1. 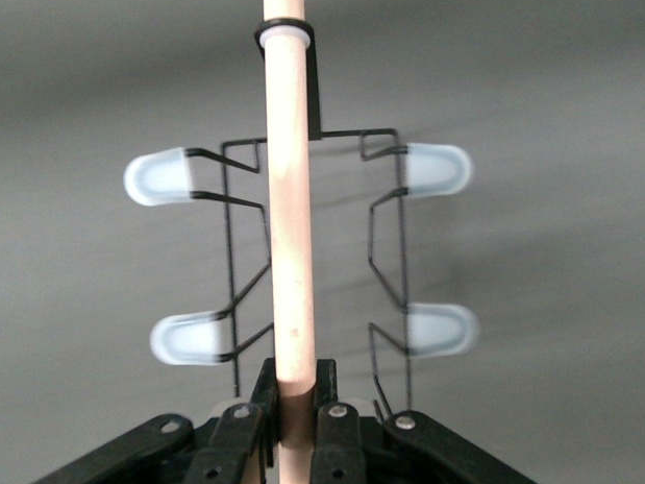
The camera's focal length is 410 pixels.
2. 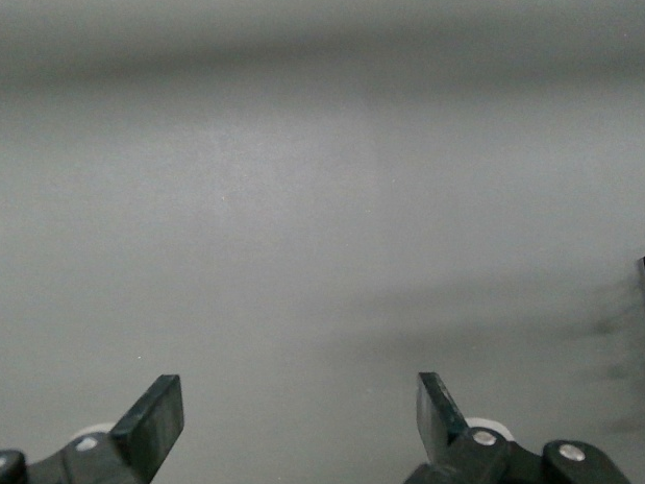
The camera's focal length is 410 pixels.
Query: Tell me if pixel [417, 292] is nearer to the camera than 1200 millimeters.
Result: yes
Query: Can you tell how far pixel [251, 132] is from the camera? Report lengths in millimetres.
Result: About 539 millimeters from the camera.
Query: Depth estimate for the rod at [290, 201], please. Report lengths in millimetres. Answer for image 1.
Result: Estimated at 141 millimeters.
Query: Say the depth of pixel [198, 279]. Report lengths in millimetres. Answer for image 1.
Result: It's 431 millimeters away.
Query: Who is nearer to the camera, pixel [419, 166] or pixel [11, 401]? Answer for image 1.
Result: Pixel [419, 166] is closer to the camera.
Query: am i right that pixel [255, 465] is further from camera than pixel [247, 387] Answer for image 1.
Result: no
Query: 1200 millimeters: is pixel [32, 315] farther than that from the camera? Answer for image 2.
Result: no
